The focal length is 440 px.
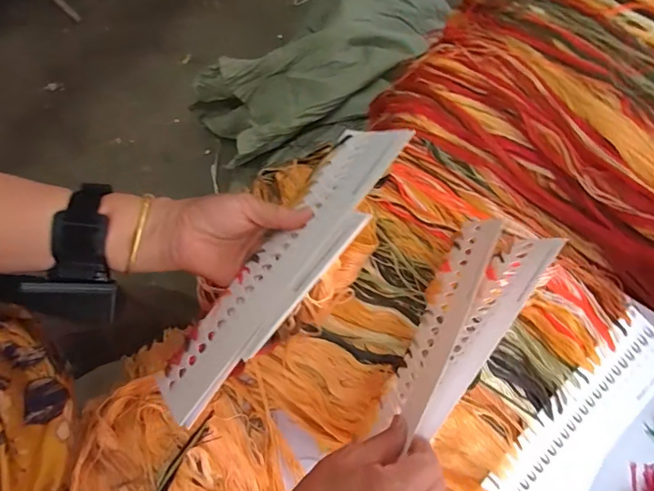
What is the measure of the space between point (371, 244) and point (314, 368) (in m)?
0.147

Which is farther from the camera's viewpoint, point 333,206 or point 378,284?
point 378,284

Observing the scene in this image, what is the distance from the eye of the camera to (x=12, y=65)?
135.9cm

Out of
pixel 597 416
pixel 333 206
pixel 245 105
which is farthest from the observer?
pixel 245 105

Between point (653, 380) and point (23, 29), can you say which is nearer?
point (653, 380)

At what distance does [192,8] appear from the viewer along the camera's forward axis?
1459 millimetres

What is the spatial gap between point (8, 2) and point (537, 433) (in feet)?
5.791

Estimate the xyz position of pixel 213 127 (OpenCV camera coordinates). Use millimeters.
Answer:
(-329, -341, 1264)

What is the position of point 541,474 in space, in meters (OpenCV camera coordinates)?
(0.217, 0.231, 0.440)

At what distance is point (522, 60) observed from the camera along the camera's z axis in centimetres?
51.6

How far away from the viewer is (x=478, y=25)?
0.565m

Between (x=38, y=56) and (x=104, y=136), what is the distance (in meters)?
0.326

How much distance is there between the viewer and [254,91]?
1.145 meters

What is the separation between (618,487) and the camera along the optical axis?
0.494m

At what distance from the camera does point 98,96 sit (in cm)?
134.8

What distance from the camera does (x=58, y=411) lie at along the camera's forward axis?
0.348 meters

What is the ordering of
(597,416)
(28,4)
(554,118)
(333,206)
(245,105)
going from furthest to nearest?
(28,4), (245,105), (554,118), (597,416), (333,206)

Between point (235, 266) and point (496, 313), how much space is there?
0.755 ft

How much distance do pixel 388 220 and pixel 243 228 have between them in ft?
0.622

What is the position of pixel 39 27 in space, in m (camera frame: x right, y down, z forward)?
(-0.901, -0.684, 1.367)

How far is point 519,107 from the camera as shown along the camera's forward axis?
0.524 m

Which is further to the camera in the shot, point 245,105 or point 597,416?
point 245,105

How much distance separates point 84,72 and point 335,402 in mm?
1376
